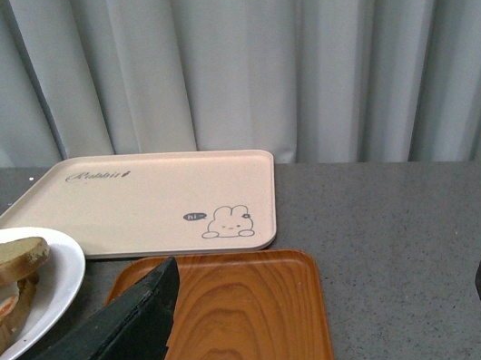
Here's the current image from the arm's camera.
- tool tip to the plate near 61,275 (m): 0.401
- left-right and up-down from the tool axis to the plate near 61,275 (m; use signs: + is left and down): [0.262, 0.214]
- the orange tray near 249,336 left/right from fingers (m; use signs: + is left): 0.048
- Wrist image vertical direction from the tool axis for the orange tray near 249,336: down
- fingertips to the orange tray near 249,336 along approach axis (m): 0.148
